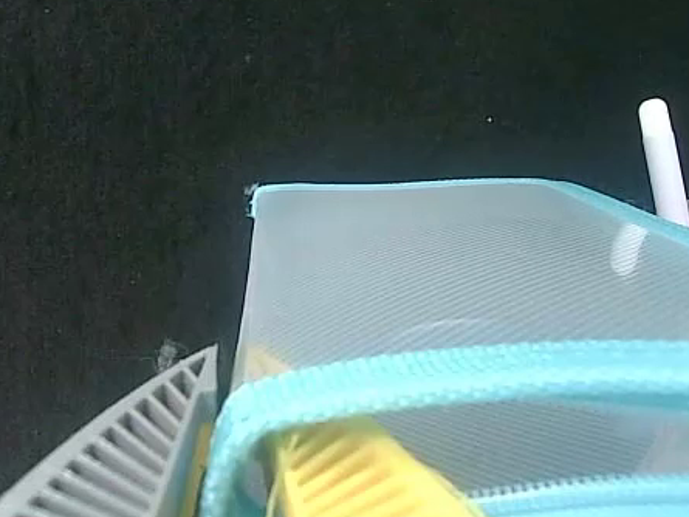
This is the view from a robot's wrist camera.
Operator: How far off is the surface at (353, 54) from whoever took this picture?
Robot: About 12.0 in.
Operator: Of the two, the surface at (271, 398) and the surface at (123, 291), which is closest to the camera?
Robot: The surface at (271, 398).
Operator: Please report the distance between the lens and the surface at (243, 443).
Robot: About 4.0 in.
